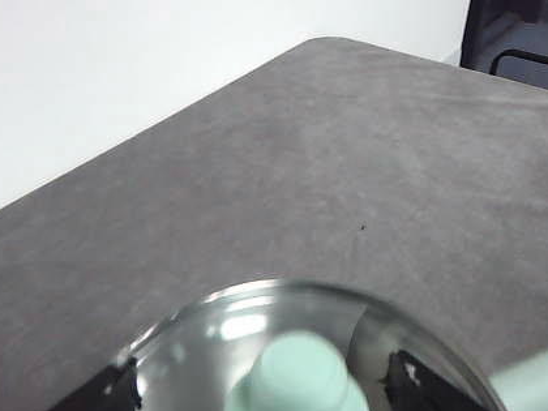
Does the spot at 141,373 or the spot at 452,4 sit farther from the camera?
spot at 452,4
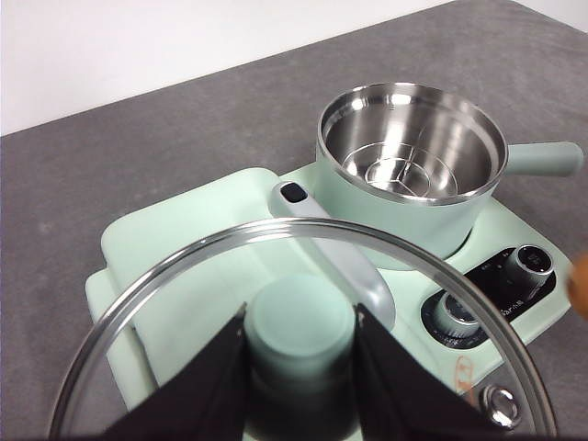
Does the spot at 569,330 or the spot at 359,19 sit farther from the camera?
spot at 359,19
